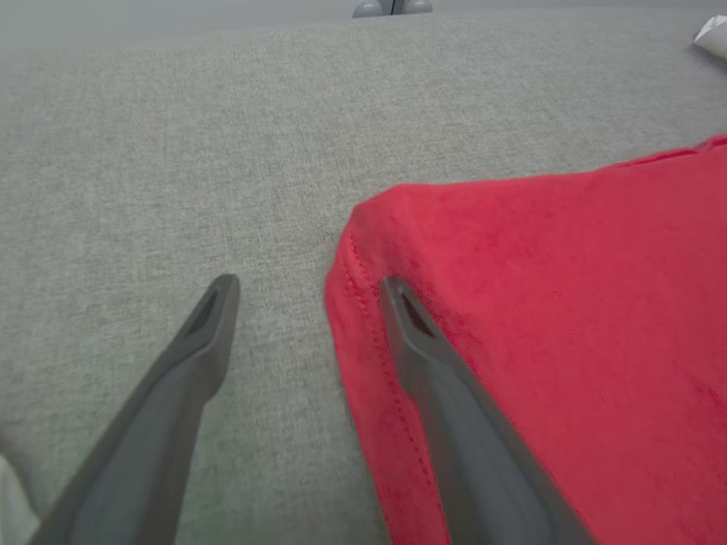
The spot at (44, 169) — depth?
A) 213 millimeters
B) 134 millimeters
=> B)
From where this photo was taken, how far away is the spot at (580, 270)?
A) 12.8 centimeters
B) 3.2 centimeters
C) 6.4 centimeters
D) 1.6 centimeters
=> A)
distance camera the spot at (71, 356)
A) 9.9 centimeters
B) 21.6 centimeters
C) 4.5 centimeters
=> A)
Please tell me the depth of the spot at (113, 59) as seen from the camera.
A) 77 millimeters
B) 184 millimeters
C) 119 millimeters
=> B)
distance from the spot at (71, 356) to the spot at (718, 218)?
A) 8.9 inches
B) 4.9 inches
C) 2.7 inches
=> A)
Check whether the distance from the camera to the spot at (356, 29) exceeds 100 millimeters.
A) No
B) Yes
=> B)
